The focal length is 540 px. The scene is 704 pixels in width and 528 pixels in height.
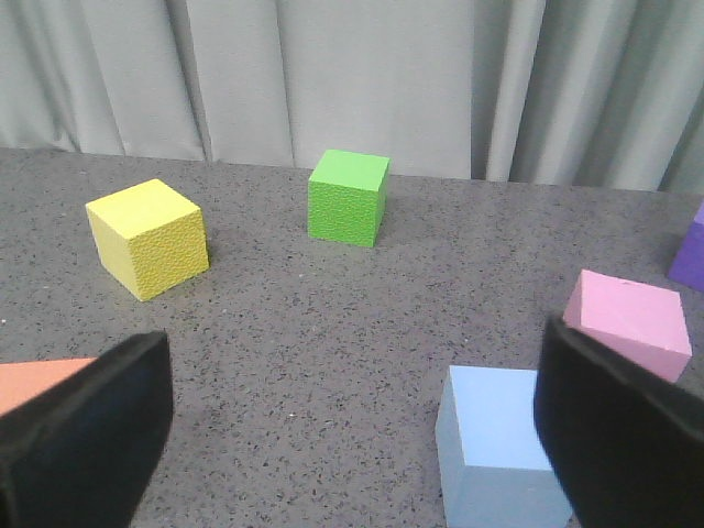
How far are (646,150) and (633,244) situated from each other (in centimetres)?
12.9

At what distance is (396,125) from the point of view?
56.2 centimetres

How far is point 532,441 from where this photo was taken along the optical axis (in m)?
0.265

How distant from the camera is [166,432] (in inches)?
3.74

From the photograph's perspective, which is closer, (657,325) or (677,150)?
(657,325)

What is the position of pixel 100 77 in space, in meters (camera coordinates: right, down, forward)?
(-0.258, -0.166, 0.556)

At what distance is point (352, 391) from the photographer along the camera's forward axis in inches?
14.01

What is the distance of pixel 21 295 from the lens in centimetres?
41.0

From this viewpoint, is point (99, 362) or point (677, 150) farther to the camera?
point (677, 150)

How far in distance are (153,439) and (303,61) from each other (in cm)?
49.5

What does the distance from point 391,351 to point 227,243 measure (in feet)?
0.597

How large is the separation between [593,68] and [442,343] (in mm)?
332

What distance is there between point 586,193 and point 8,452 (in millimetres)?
601

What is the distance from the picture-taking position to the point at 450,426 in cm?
29.2

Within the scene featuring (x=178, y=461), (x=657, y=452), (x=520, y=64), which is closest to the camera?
(x=657, y=452)

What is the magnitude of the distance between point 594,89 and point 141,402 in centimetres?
58.2

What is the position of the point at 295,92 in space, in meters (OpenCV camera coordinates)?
(-0.059, -0.151, 0.556)

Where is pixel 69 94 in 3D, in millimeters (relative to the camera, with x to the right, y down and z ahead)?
(-296, -152, 569)

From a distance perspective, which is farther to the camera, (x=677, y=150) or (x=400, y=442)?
(x=677, y=150)

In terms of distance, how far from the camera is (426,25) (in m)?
0.499

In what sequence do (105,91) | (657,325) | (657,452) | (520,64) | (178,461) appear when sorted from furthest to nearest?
1. (105,91)
2. (520,64)
3. (657,325)
4. (178,461)
5. (657,452)

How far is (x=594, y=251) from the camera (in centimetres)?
49.6

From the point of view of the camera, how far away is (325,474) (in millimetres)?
308
